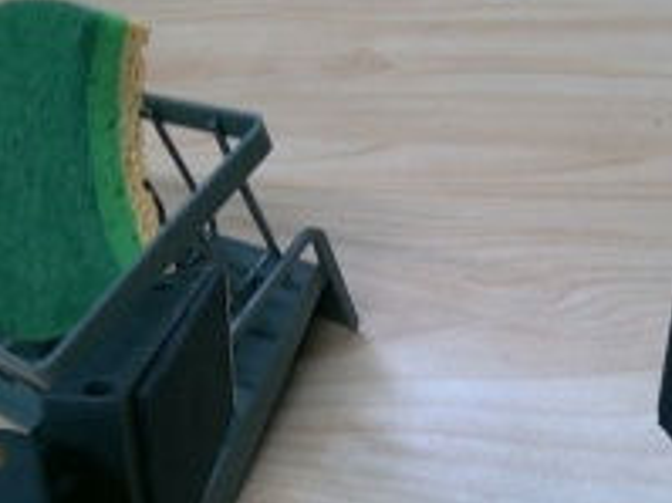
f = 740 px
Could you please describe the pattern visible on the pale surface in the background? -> It has a light wood-grain pattern with wavy streaks.
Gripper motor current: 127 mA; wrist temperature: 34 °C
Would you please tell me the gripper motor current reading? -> It is 127 mA.
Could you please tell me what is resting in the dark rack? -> A sponge is resting in the dark rack.
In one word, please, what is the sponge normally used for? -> Cleaning
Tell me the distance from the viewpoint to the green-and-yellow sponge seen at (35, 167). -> 22.0 centimetres
